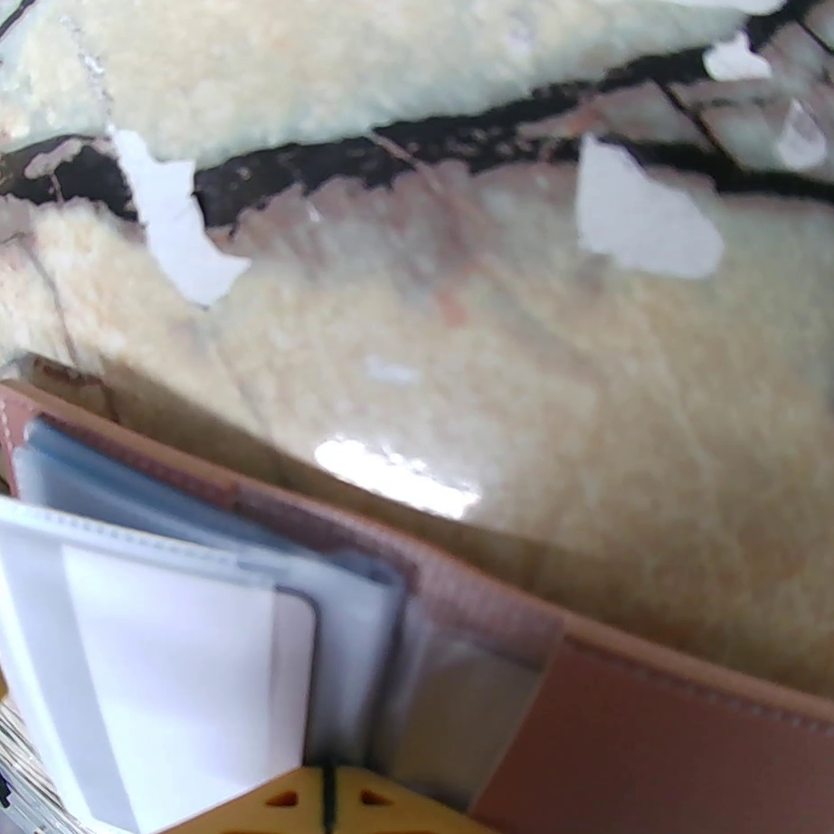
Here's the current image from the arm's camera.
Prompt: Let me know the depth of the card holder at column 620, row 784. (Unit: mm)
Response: 57 millimetres.

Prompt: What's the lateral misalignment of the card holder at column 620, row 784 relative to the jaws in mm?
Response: Right 32 millimetres.

